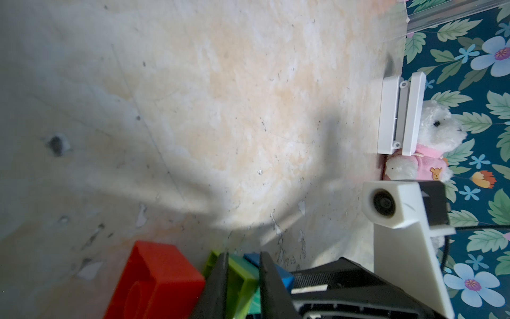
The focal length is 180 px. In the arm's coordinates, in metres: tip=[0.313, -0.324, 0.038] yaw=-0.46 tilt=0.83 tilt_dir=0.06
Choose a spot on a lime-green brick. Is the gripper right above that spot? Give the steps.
Lime-green brick: pixel (237, 276)
Going straight down, the gripper lands at: (245, 261)
Error right in the image ≈ -0.010 m
Error up in the image ≈ 0.000 m
Image right, in the arm's axes = (cos(yaw), sin(yaw)) = (cos(-0.46), sin(-0.46)) = (0.896, -0.444)
Image up, in the arm's axes = (-sin(yaw), cos(yaw)) = (0.444, 0.896)
Move = error right * image right + error up * image up = -0.010 * (0.896, -0.444) + 0.000 * (0.444, 0.896) = (-0.009, 0.004) m
Goal = tip + move = (0.313, -0.324) + (-0.009, 0.004) = (0.304, -0.320) m
Distance to move = sqrt((-0.009)^2 + 0.004^2) = 0.010 m
Lined up (within 0.02 m)? 0.010 < 0.02, so yes
